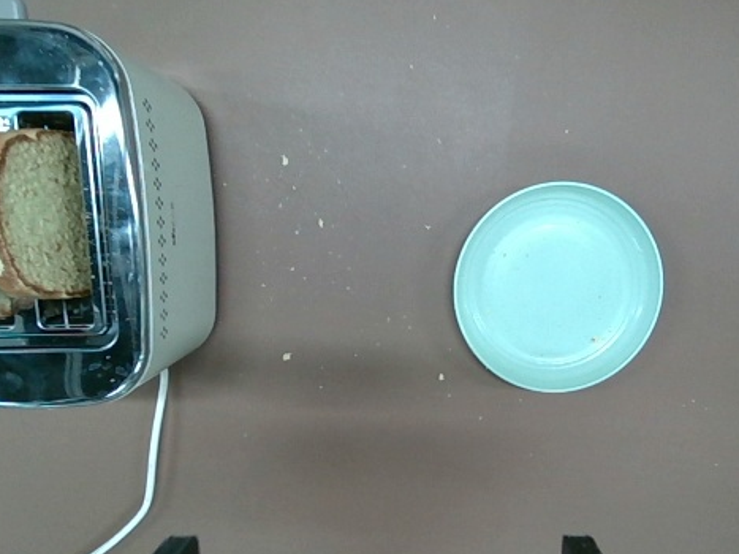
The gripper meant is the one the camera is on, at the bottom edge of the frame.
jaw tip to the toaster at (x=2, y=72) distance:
39 cm.
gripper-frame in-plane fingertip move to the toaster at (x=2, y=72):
25 cm to the left and 19 cm up.
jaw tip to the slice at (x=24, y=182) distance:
33 cm.
